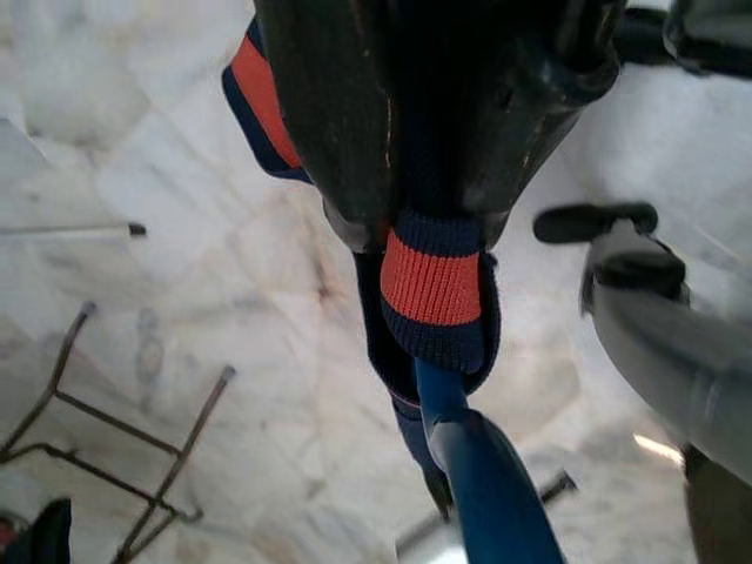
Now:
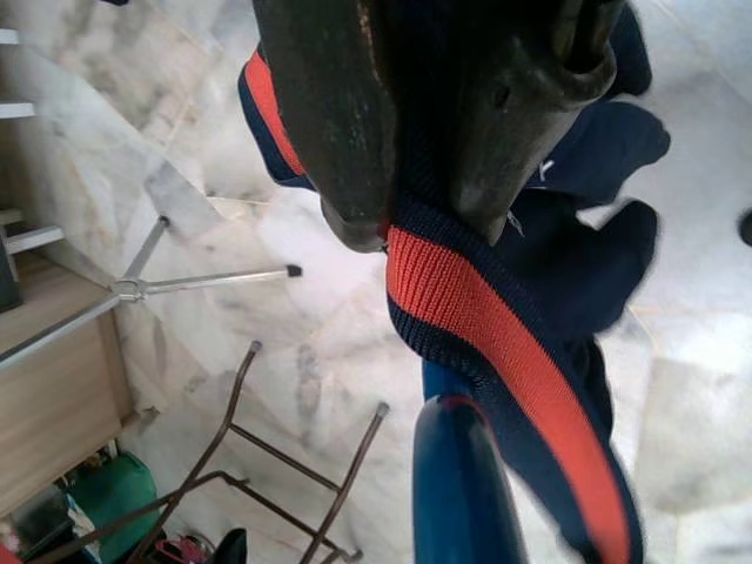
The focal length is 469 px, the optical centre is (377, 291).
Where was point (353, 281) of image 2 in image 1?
[202, 246]
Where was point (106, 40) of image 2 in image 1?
out of view
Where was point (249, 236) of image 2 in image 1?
[85, 188]
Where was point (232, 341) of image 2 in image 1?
[59, 302]
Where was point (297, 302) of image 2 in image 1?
[140, 263]
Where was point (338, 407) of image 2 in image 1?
[182, 371]
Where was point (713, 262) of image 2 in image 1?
[515, 253]
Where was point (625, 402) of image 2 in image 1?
hidden
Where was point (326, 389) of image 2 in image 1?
[169, 354]
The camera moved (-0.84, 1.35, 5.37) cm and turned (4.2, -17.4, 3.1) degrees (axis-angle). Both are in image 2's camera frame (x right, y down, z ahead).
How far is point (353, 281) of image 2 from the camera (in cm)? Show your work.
Match in image 1: (202, 246)
Lens distortion: small
Corrected for the turn = (202, 246) rotated by (-4.2, 17.4, -3.1) degrees = (351, 288)
Shift in y = 288 - 281 = 7 px, too small to triangulate
Estimated depth ≈ 105.8 cm
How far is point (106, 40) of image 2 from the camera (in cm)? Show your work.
Match in image 1: out of view, so can't triangulate
Estimated depth ≈ 112.4 cm
